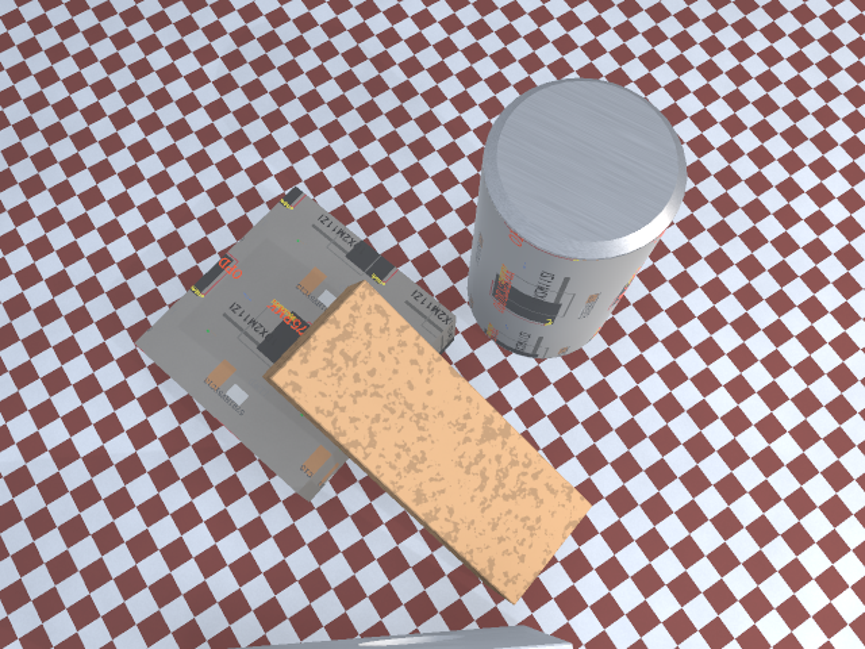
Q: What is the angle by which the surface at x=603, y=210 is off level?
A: 0 deg
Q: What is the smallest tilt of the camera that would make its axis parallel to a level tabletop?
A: 72 deg
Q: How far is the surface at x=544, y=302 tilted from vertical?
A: 0 deg
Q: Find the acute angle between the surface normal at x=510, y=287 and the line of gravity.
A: 90 deg
